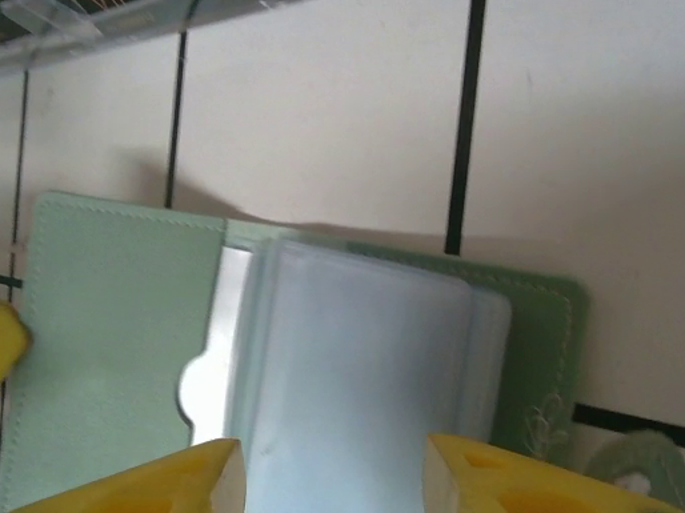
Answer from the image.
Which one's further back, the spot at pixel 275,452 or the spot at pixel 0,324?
The spot at pixel 0,324.
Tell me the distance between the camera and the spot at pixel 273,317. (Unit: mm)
115 mm.
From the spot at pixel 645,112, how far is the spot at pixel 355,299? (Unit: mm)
68 mm.
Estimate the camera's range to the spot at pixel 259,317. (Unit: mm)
119 mm.
